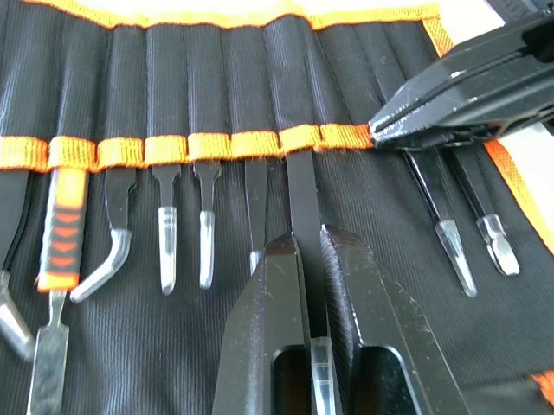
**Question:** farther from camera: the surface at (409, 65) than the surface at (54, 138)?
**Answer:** Yes

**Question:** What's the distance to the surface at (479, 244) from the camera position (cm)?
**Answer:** 12.1 centimetres

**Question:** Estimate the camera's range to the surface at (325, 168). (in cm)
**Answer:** 12.0 centimetres

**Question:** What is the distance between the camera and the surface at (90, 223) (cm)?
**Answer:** 10.6 centimetres

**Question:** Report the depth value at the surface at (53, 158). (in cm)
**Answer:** 10.6 centimetres

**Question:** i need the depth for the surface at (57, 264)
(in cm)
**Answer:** 9.7 centimetres

